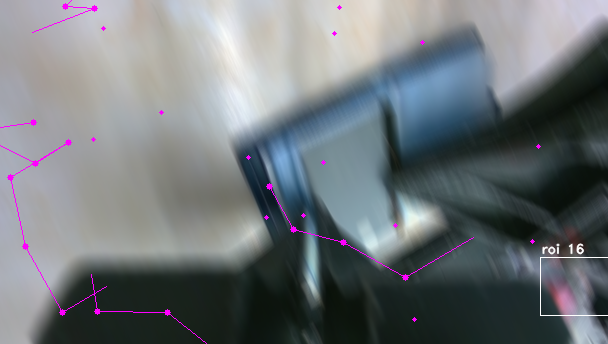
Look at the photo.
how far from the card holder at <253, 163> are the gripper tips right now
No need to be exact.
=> 38 mm
